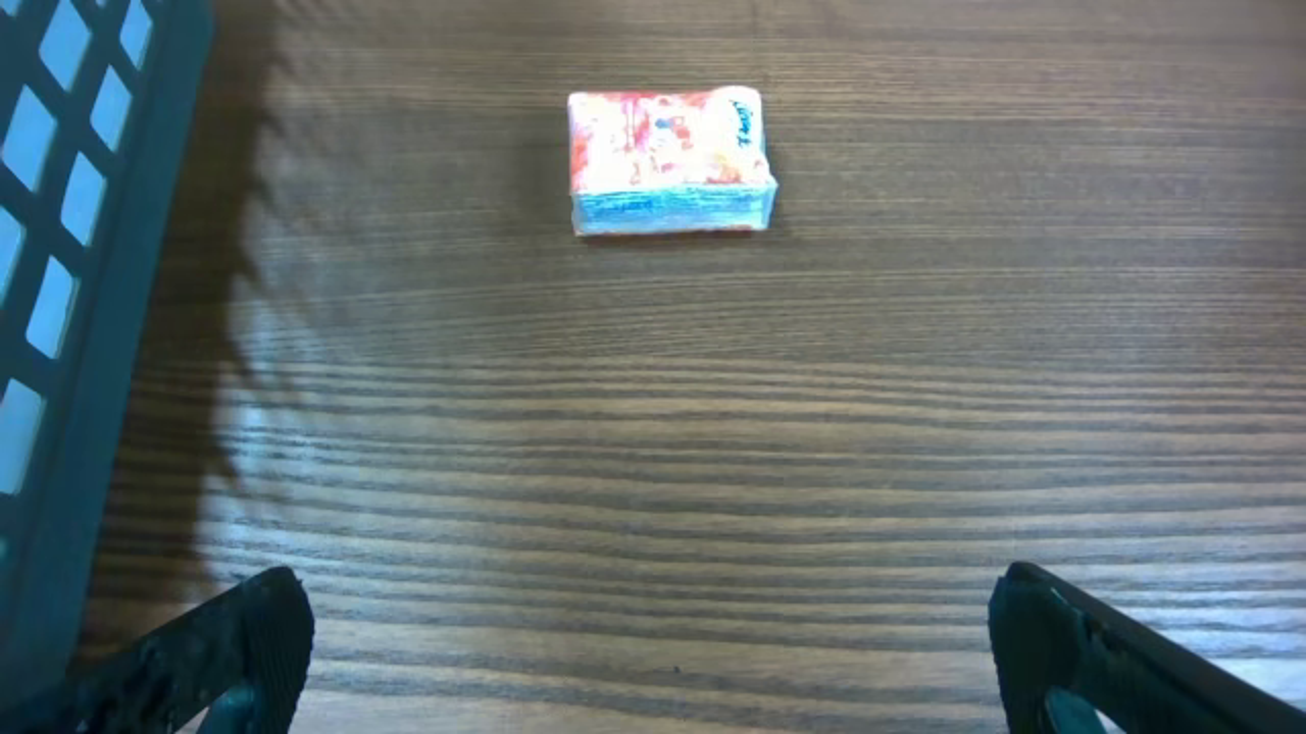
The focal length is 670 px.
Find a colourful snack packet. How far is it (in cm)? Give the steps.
Position in the image: (668, 149)
Endpoints: (572, 165), (766, 157)
Span in pixels = √((766 − 572)² + (165 − 157)²) = 194 px
Real span ≈ 6.9 cm
Distance = focal length × real span / span in pixels = 670 × 6.9 / 194 = 23.8 cm
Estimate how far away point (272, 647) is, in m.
0.085
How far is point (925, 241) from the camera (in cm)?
26.3
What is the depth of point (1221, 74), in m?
0.315
